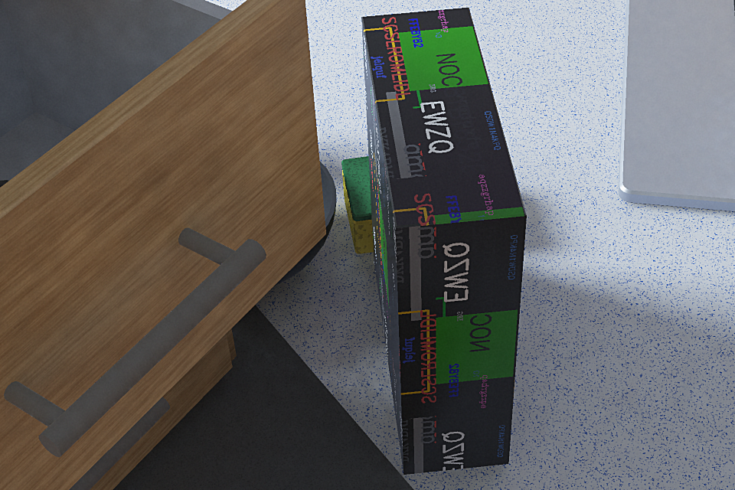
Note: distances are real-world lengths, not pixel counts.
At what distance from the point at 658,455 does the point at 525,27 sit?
0.444 m

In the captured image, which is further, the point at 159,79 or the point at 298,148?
the point at 298,148

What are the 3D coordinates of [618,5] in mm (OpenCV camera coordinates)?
(218, -208, 1048)

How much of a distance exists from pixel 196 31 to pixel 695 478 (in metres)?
0.387

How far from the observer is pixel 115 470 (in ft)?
2.269

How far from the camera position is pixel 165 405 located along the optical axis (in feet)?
2.106

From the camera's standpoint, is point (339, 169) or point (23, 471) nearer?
point (23, 471)

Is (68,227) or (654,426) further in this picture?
(654,426)

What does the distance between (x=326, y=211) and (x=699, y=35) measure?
1.226ft

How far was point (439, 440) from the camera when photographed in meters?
0.691

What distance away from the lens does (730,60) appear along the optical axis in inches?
38.01

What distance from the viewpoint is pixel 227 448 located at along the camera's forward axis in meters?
0.729

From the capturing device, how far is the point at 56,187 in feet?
1.394

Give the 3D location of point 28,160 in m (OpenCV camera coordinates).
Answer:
(-0.184, -0.046, 0.655)

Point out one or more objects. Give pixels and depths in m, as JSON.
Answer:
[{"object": "box", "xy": [443, 238], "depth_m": 0.577}]

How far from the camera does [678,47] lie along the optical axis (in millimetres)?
981

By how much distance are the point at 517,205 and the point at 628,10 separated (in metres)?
0.504

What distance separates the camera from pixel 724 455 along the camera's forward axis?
71.3 cm
